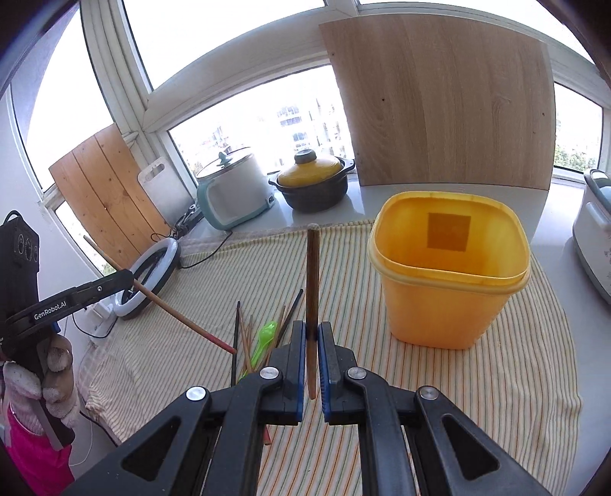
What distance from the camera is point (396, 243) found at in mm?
237

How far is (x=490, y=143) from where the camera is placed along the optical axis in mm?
353

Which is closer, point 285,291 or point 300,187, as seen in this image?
point 285,291

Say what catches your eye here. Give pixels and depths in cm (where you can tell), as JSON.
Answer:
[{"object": "striped cloth", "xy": [496, 381]}, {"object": "lidded pot", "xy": [313, 183], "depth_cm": 46.0}, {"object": "tub", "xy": [450, 275], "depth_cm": 13.8}, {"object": "loose utensils", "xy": [263, 339], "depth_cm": 30.5}, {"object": "board", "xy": [438, 99], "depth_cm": 33.8}, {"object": "cooker", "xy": [232, 194], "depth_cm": 51.1}]

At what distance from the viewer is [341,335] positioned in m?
0.29

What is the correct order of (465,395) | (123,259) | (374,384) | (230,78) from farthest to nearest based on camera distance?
(123,259) → (230,78) → (465,395) → (374,384)

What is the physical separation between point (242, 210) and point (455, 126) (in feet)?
1.75

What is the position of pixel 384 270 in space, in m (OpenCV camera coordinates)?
(0.058, 0.004, 0.169)

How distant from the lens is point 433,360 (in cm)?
22.6

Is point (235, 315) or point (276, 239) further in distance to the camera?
point (276, 239)

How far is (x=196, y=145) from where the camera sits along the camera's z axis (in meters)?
0.67

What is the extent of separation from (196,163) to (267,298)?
25.50 inches

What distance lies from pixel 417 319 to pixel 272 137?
626mm

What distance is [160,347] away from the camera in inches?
13.85

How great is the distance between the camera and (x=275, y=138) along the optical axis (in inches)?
24.12

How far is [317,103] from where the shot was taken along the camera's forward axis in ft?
1.67

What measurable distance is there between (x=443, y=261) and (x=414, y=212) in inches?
3.01

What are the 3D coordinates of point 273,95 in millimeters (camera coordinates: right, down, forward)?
(-92, -461, 511)
